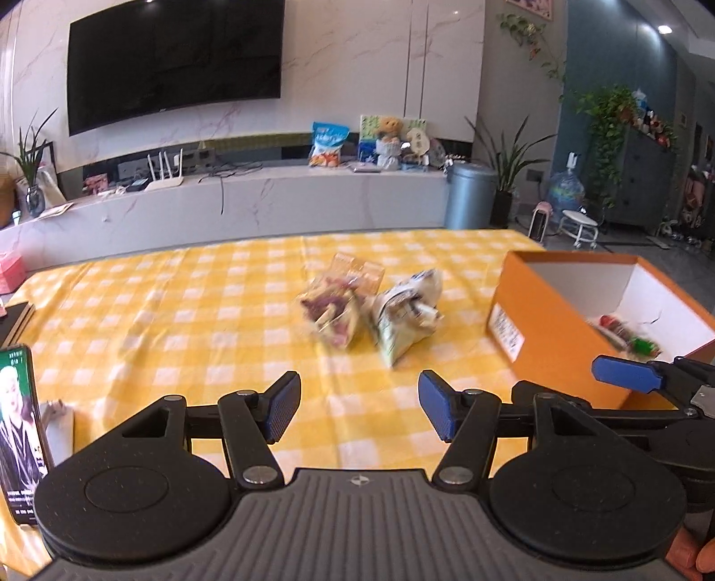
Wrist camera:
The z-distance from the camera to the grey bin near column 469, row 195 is 1.54 m.
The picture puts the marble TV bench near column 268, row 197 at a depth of 1.51 m.
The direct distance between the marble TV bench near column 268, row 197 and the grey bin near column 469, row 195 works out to 0.99 m.
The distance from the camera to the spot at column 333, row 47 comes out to 1.36 m.
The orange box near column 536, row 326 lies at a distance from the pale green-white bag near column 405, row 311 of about 0.14 m.
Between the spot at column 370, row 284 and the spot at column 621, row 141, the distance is 2.63 m.
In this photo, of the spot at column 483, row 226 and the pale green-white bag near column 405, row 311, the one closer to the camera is the pale green-white bag near column 405, row 311.
